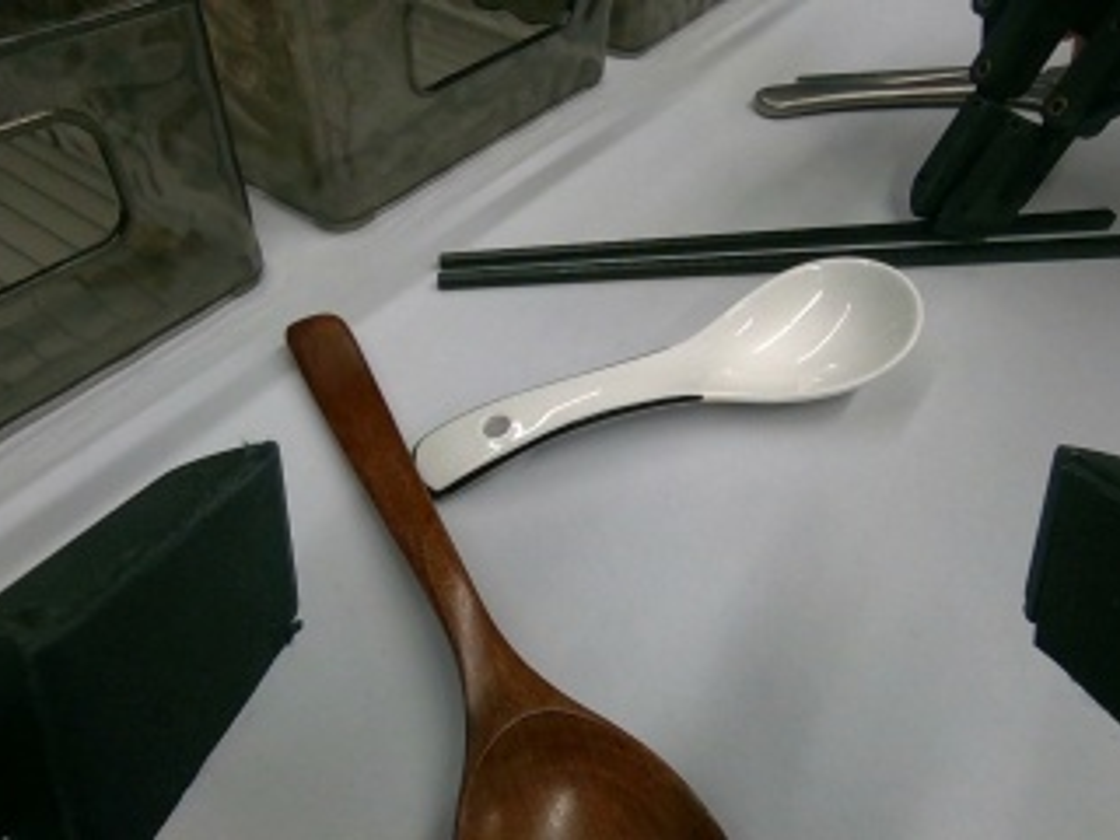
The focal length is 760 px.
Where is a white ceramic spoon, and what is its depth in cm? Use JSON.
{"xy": [708, 358], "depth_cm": 19.2}
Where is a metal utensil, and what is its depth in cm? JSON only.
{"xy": [855, 92], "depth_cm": 31.7}
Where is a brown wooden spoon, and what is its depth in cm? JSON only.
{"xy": [446, 593], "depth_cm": 14.3}
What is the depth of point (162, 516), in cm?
6.7
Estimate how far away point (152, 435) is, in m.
0.175
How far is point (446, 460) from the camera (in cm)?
16.9
